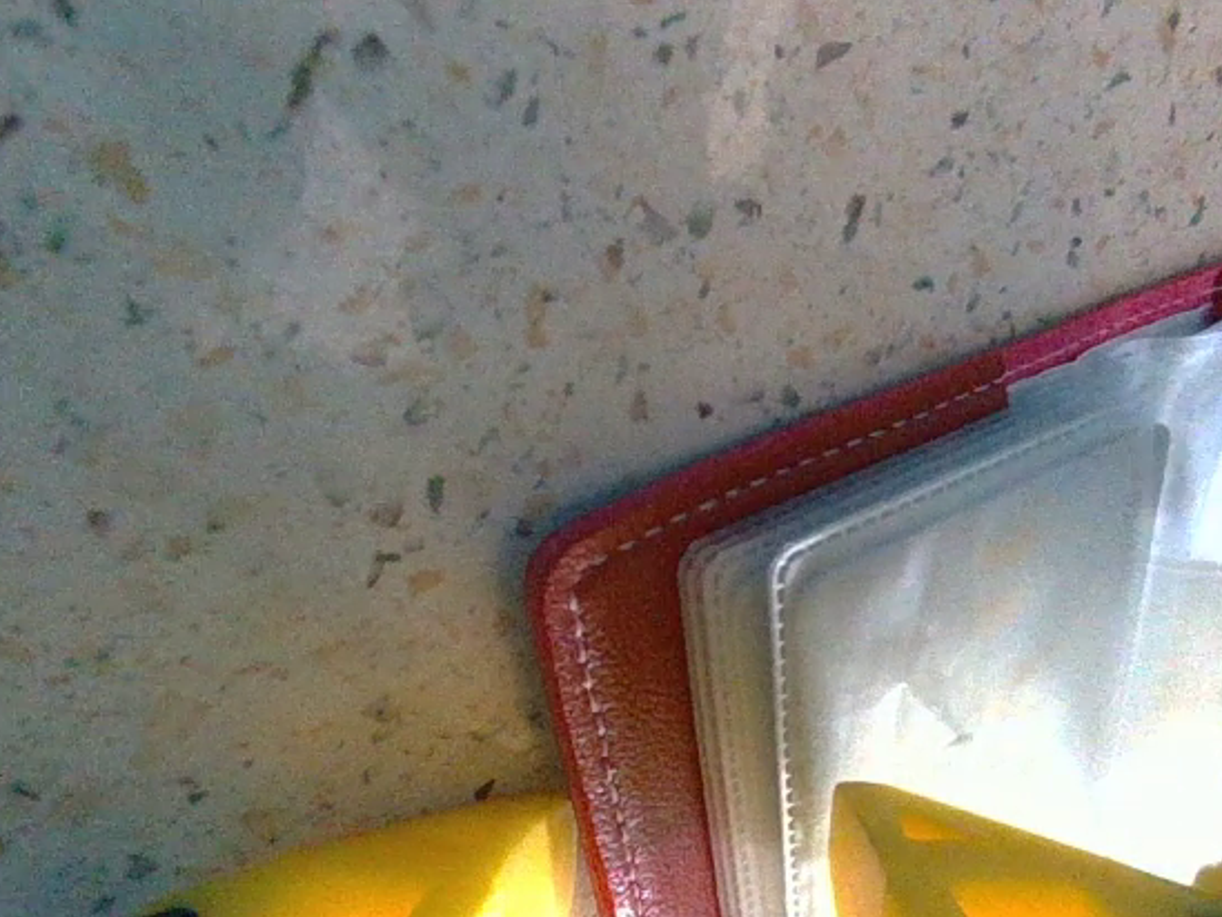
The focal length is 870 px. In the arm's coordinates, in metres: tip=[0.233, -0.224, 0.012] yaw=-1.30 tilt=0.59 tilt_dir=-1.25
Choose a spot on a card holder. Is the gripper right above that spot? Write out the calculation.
Card holder: at (613, 708)
Where the gripper would land: (688, 822)
Offset right in the picture: about -0.008 m
Offset up in the picture: about 0.018 m
Picture right, in the arm's axes = (cos(yaw), sin(yaw)) = (cos(-1.30), sin(-1.30)) = (0.267, -0.964)
Picture up, in the arm's axes = (-sin(yaw), cos(yaw)) = (0.964, 0.267)
Move = offset right * picture right + offset up * picture up = -0.008 * (0.267, -0.964) + 0.018 * (0.964, 0.267) = (0.015, 0.013) m
Target = tip + move = (0.233, -0.224) + (0.015, 0.013) = (0.248, -0.211) m
Distance to move = sqrt(0.015^2 + 0.013^2) = 0.01985 m
Lined up (within 0.02 m)? 0.01985 < 0.02, so yes
